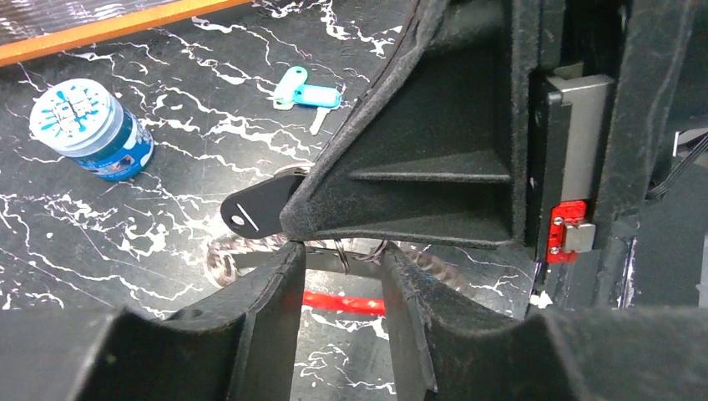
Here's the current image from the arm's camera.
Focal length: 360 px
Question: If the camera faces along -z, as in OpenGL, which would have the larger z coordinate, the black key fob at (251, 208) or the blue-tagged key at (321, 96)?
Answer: the black key fob

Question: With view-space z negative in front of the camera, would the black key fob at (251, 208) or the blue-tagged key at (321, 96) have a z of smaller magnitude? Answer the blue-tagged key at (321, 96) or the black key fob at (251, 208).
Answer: the black key fob

